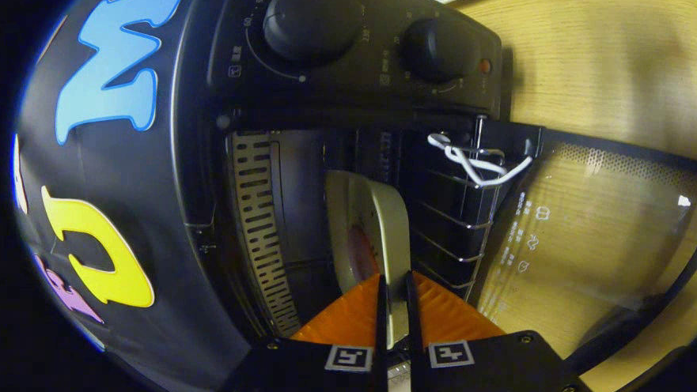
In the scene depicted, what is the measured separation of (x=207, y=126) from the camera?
0.255 ft

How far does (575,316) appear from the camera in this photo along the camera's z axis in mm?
103

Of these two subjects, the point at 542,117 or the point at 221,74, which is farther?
the point at 542,117

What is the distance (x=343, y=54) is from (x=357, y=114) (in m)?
0.030

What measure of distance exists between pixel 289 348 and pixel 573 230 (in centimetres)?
16.6

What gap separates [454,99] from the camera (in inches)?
4.53

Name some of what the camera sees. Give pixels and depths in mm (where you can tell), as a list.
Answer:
- plate (375,229): 142 mm
- oven (323,142)

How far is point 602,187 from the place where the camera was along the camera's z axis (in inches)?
3.46

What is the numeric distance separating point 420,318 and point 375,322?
0.76 inches

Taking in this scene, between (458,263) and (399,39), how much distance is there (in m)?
0.144

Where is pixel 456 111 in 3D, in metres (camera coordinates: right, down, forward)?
(0.058, -0.051, 0.120)

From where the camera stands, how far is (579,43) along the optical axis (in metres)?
0.073

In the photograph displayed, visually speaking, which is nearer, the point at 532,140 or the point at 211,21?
the point at 211,21

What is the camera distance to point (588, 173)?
3.79 inches

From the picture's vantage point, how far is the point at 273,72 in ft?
0.254

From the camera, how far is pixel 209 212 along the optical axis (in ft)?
0.296

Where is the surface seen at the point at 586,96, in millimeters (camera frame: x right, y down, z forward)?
(133, -62, 84)

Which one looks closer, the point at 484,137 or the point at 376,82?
the point at 376,82
